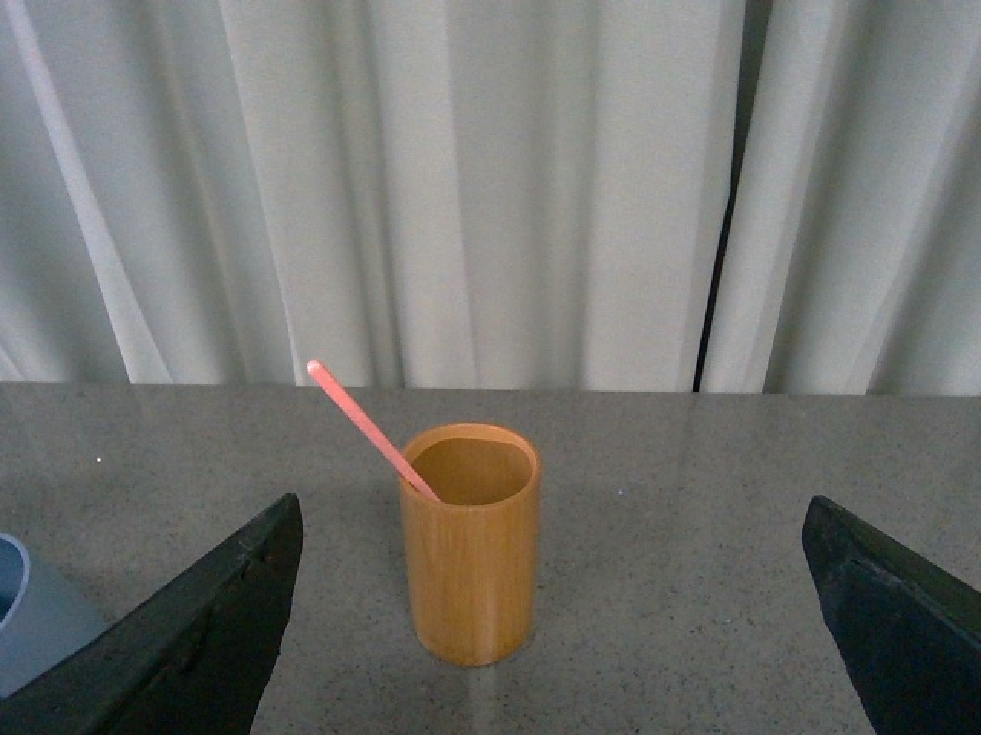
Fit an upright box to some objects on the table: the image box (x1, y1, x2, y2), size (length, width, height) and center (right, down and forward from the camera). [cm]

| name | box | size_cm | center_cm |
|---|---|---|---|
| orange cup | [400, 423, 541, 666] | [7.8, 7.4, 12.9] | [-0.9, 11.0, 37.1] |

